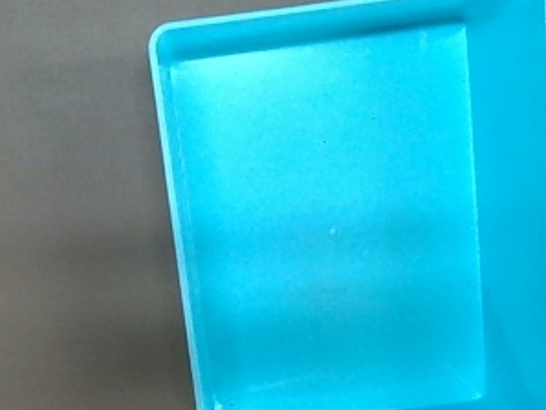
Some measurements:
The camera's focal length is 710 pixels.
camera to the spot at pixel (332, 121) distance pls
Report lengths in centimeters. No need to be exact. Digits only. 54
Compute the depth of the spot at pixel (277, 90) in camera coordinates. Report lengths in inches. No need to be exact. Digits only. 21
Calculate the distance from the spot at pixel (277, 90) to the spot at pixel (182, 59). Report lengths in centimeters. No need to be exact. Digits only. 7
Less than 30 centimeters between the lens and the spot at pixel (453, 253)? No.
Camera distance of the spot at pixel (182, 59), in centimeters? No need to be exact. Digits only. 52
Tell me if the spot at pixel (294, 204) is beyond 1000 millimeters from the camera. No.
